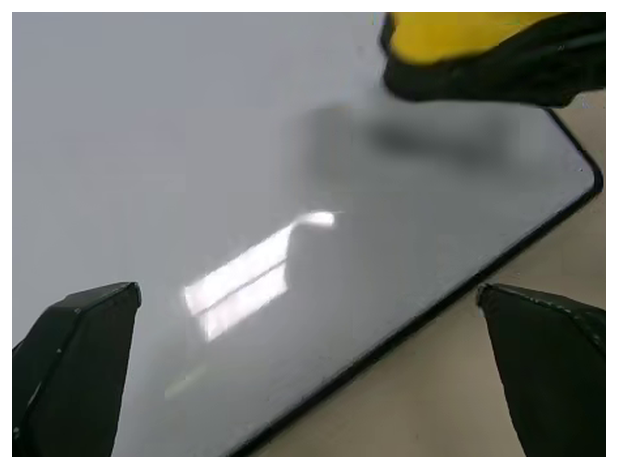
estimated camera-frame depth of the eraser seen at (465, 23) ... 15.5cm.
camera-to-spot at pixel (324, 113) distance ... 19.7cm.
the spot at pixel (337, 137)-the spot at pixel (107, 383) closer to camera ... The spot at pixel (107, 383).
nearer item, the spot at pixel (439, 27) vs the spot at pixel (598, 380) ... The spot at pixel (598, 380).
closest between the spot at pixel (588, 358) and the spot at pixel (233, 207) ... The spot at pixel (588, 358).
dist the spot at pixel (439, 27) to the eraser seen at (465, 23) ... 0.8cm.
